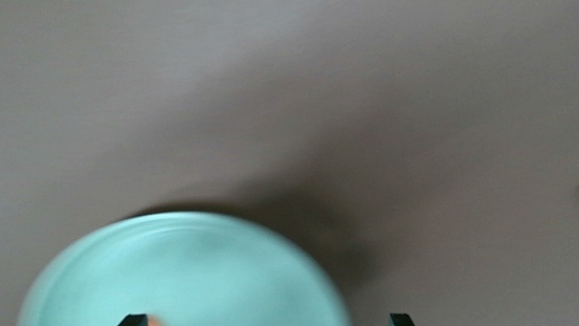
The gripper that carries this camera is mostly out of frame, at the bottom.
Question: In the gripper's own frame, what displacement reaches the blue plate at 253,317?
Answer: left by 0.017 m; down by 0.045 m; forward by 0.101 m

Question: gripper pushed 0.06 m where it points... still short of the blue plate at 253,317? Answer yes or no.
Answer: yes

